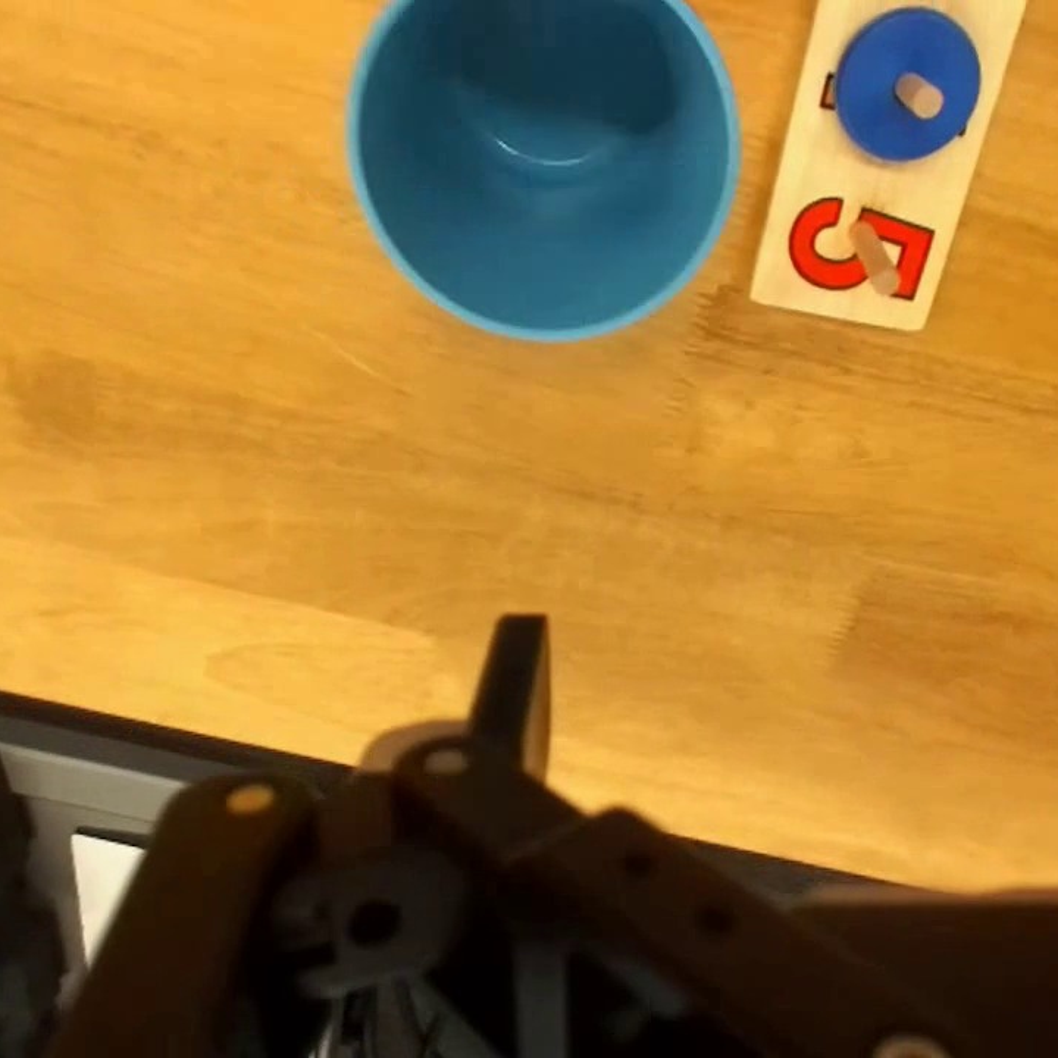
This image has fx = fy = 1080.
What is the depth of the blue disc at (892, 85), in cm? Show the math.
Physical size ~ 3.8 cm
Opposite edges: (833, 85), (979, 85)
Size in the image = 979 - 833 = 146 px
Distance from the camera = focal length * physical size / size in the image = 1080 * 3.8 / 146 = 28.1 cm
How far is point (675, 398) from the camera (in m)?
0.353
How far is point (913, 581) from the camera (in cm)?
38.1
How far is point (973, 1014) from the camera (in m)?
0.082
